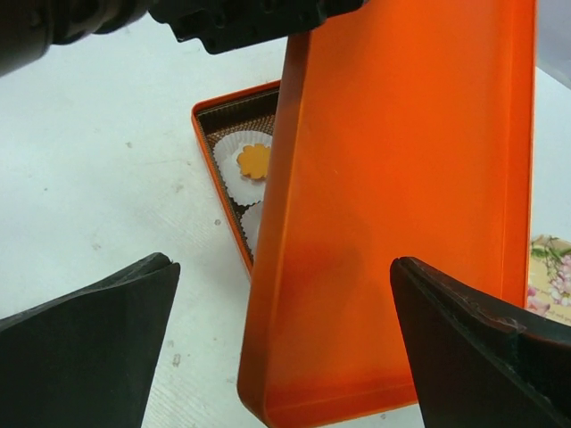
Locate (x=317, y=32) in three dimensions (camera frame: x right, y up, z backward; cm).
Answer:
(1.3, 7.1, -15.1)

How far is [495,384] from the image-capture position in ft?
0.247

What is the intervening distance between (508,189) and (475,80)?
0.254 feet

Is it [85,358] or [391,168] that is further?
[391,168]

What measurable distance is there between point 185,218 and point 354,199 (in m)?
0.286

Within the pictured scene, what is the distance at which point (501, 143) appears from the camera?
10.19 inches

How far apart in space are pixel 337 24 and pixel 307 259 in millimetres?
98

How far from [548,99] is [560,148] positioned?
76 millimetres

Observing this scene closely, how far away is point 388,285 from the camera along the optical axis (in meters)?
0.185

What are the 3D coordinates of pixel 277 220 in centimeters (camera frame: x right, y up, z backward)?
(-0.3, -0.2, -13.3)

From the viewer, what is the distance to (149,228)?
0.412 meters

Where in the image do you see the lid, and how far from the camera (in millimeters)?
(406, 178), 194 millimeters

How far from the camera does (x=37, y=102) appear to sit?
44.3cm

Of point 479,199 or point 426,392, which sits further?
point 479,199

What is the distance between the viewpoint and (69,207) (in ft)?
1.344

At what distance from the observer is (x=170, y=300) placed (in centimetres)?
14.7

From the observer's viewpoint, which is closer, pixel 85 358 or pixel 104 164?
pixel 85 358

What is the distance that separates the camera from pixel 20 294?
1.240 ft
